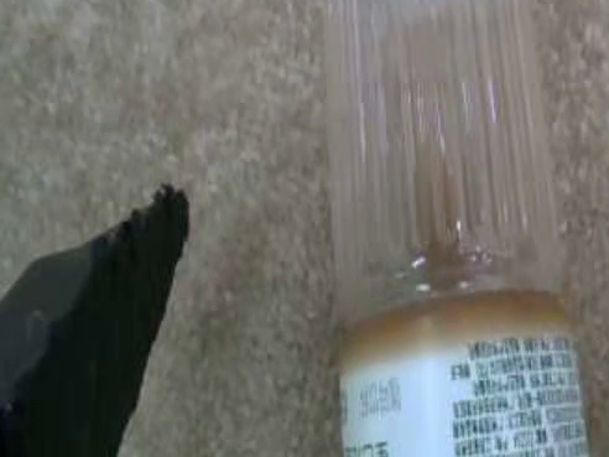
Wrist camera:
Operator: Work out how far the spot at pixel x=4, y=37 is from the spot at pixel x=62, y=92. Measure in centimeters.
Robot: 2.7 centimeters
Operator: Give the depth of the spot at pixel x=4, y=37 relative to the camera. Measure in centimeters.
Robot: 20.6 centimeters
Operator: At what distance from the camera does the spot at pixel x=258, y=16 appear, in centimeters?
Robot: 18.9 centimeters
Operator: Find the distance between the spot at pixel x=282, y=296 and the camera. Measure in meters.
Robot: 0.169 meters
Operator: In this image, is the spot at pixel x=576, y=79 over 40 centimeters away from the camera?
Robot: No
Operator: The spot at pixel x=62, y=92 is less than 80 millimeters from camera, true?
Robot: No
